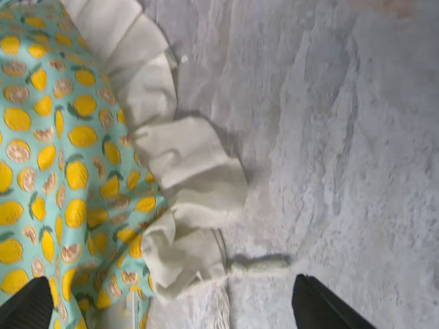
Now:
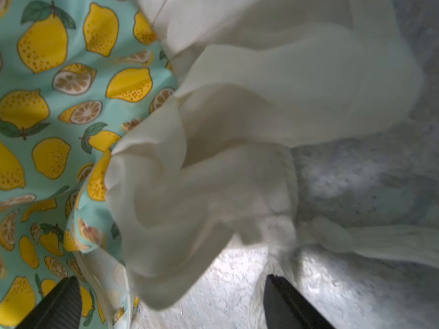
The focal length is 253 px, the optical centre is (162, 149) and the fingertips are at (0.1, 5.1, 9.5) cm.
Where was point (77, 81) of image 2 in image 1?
[122, 203]
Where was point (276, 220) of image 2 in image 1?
[216, 265]
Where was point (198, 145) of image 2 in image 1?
[180, 230]
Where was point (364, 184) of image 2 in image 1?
[249, 245]
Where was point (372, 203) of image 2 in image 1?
[253, 253]
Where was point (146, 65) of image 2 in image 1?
[153, 194]
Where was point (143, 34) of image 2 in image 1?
[149, 179]
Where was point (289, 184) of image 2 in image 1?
[219, 248]
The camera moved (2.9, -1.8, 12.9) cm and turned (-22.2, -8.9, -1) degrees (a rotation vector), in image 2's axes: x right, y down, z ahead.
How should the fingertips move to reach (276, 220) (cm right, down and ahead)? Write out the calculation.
Match in image 1: (216, 265)
Lens distortion: small, but non-square pixels can throw off triangulation
Estimated depth ≈ 10.3 cm
Right of the camera ≈ 4.6 cm
Down from the camera ≈ 2.7 cm
Offset = (right, down, depth) − fingertips = (4.6, 2.7, 10.3) − (0.1, 5.1, 9.5) = (4.5, -2.4, 0.8) cm
Between the fingers? no
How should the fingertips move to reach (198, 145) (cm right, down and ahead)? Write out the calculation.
Match in image 1: (180, 230)
Lens distortion: small, but non-square pixels can throw off triangulation
Estimated depth ≈ 11.0 cm
Right of the camera = (x − centre x) × depth ÷ focal length = (198 − 162) × 11.0 ÷ 253 = 1.6 cm
Down from the camera = (y − centre y) × depth ÷ focal length = (145 − 149) × 11.0 ÷ 253 = -0.2 cm
Offset = (right, down, depth) − fingertips = (1.6, -0.2, 11.0) − (0.1, 5.1, 9.5) = (1.5, -5.3, 1.5) cm
Between the fingers? no
